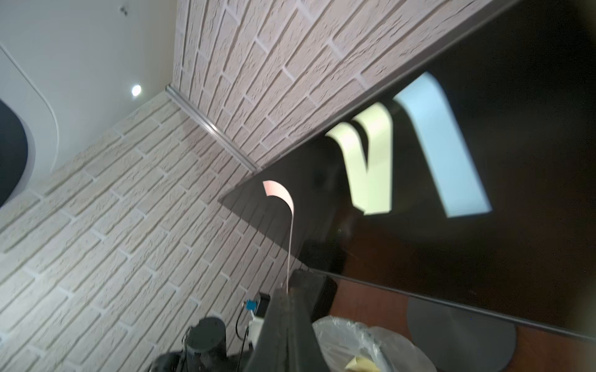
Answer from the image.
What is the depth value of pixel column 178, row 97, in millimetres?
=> 868 millimetres
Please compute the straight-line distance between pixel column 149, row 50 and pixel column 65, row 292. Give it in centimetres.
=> 72.6 centimetres
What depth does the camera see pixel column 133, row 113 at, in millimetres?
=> 789 millimetres
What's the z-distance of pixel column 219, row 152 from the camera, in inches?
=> 36.1 inches
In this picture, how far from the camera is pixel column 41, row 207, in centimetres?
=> 62.1 centimetres
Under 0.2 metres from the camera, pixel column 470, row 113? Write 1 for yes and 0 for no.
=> 1
